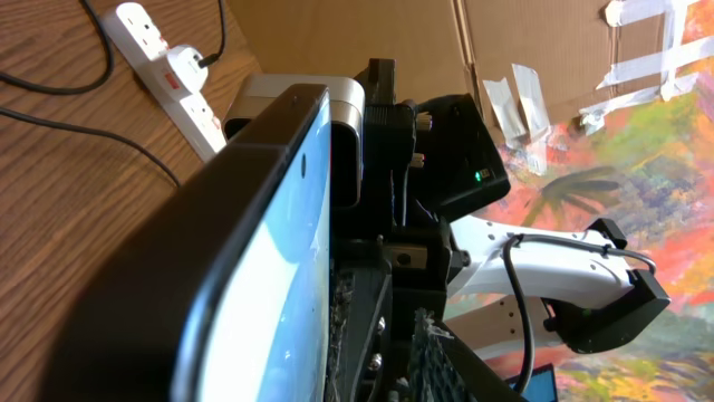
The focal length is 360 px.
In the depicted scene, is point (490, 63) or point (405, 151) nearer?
point (405, 151)

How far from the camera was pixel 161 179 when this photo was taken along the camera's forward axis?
39.1 centimetres

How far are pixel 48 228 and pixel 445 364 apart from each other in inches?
12.23

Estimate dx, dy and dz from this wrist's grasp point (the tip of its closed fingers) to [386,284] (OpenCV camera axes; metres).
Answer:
(0.011, -0.004, 0.036)

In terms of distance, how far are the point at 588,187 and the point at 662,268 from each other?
20.89 inches

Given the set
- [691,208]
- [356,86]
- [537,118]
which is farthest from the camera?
[691,208]

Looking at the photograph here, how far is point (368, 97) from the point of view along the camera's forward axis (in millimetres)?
127

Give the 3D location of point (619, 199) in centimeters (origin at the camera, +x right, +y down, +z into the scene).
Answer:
(77.7, -0.8, 106.6)

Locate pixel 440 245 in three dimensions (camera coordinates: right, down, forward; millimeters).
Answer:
(35, 18, 153)

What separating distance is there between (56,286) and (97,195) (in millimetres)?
85

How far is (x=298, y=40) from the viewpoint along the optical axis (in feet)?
2.536

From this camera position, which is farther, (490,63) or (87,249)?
(490,63)

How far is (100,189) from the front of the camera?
31.4 cm

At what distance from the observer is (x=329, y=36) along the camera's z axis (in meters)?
0.769

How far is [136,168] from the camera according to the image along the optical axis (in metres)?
0.361

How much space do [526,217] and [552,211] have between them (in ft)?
0.261

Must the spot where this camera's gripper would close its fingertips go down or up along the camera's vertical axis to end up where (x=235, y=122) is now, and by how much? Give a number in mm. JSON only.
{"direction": "up", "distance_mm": 56}

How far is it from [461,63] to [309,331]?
84.1cm

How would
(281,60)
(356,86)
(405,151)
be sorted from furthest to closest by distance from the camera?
1. (281,60)
2. (405,151)
3. (356,86)

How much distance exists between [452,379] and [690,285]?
173.9 centimetres

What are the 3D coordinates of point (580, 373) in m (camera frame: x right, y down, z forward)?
(1.028, 0.790, 1.655)

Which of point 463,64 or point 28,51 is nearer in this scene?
point 28,51

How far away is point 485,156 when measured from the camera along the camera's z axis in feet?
0.663

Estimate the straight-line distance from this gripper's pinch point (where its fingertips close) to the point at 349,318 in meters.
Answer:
0.023

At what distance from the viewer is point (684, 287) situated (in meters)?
1.314

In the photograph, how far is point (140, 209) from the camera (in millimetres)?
350

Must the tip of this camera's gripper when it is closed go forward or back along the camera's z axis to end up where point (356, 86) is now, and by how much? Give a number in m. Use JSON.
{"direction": "forward", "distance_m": 0.019}
